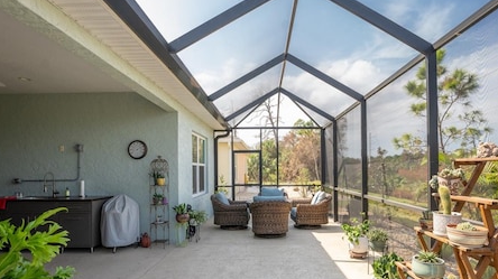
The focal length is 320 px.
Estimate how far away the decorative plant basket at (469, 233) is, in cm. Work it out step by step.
Edges: (446, 230), (487, 240)
Real size: about 27.1 cm
Apparent size = sqrt((487 - 446)^2 + (240 - 230)^2) = 42 px
Distance = focal length * real size / apparent size = 320 * 27.1 / 42 = 206.5 cm
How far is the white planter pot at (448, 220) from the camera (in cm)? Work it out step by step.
Edges: (432, 220), (462, 220)
Real size: about 21.6 cm
Apparent size = 462 - 432 = 30 px
Distance = focal length * real size / apparent size = 320 * 21.6 / 30 = 230.4 cm
